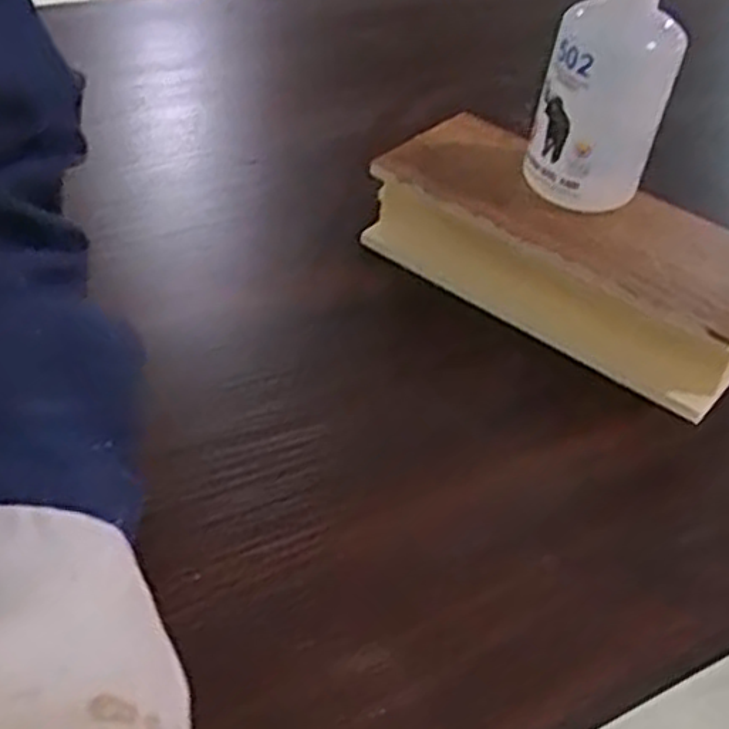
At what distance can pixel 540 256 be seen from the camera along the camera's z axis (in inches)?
15.16

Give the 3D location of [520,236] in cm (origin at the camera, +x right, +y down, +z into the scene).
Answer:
(6.1, -5.0, 39.4)

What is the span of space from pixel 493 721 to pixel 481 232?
190mm

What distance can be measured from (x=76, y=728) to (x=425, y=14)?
0.58 m

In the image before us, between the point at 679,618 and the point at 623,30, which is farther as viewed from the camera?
the point at 623,30

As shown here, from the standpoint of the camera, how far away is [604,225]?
41.1 cm

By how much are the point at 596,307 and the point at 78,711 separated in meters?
0.25

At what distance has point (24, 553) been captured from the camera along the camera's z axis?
0.23 metres

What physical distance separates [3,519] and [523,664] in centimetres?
15.5

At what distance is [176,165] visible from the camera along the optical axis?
0.99m

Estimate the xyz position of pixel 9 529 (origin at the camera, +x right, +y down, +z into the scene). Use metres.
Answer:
(-0.080, 0.037, 0.228)

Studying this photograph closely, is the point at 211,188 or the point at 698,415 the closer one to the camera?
the point at 698,415

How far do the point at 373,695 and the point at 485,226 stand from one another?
0.19m

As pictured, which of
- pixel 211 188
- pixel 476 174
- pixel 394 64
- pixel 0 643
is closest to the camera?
pixel 0 643

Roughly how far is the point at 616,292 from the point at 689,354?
0.116 feet

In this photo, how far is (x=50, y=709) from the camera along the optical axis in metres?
0.20

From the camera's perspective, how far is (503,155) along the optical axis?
446 mm

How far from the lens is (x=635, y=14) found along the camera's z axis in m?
0.38

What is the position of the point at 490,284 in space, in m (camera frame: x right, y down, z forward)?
(0.051, -0.032, 0.405)

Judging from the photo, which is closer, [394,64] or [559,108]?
[559,108]

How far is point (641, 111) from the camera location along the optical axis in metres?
0.39

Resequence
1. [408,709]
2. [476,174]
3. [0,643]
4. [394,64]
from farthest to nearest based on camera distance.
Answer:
[394,64]
[476,174]
[408,709]
[0,643]

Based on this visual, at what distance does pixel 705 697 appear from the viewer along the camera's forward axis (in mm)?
293
